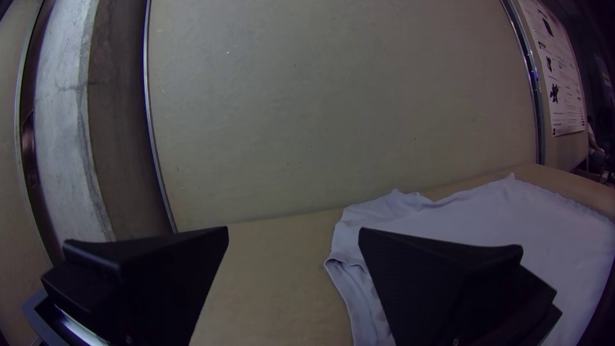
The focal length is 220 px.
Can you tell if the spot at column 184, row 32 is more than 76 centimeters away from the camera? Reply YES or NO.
NO.

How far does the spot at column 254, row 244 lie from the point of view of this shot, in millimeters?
434

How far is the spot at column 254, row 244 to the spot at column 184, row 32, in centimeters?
62

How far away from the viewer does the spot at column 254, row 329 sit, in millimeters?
215

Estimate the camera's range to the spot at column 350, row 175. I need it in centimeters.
57

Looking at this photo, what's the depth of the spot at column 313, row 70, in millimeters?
526

